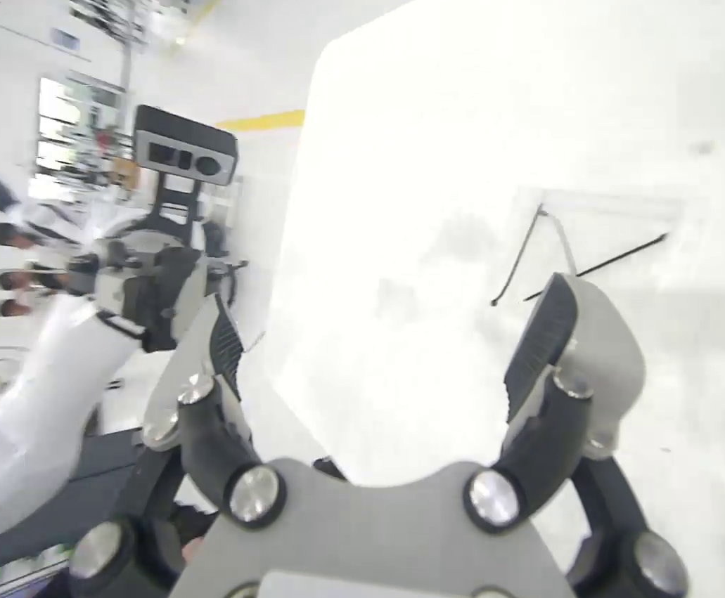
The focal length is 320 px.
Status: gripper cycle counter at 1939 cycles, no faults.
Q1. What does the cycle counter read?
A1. The cycle counter reads 1939 cycles.

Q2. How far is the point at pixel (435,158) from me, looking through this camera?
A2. 31.9 centimetres

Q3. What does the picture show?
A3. A two-fingered gripper is held over a bright white surface with a few thin strips on it, with another robot arm and a busy workspace at the left.

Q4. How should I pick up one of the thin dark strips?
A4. Pinch it gently near its middle with the fingertips, keeping close to the surface because it is so thin.

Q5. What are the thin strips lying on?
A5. The white surface

